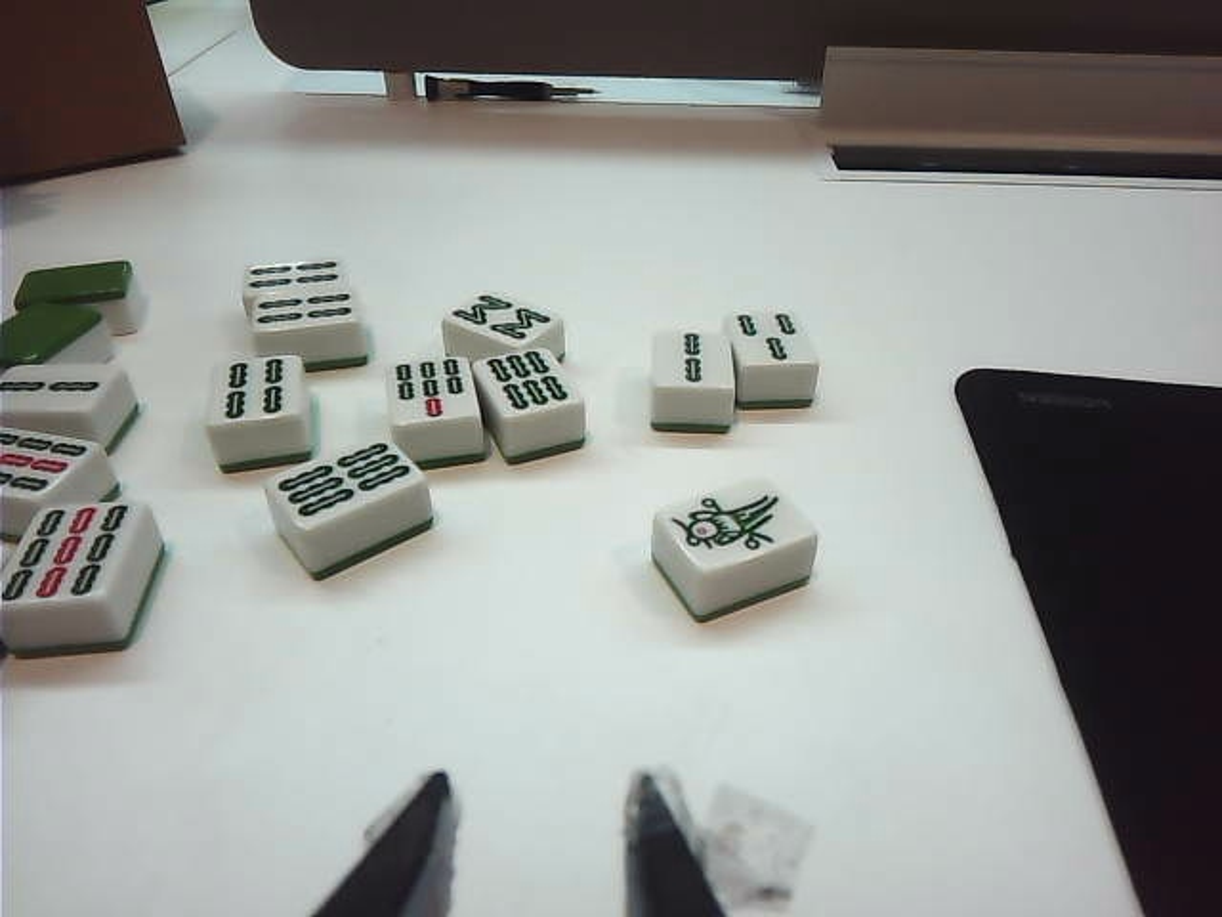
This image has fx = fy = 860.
Prompt: Please work out how wide the bird-marked tile is. Measure in centimeters. Just the number.
Response: 4.9

Prompt: Report the depth value at the bird-marked tile. Measure in centimeters. Just the number.
Response: 26.2

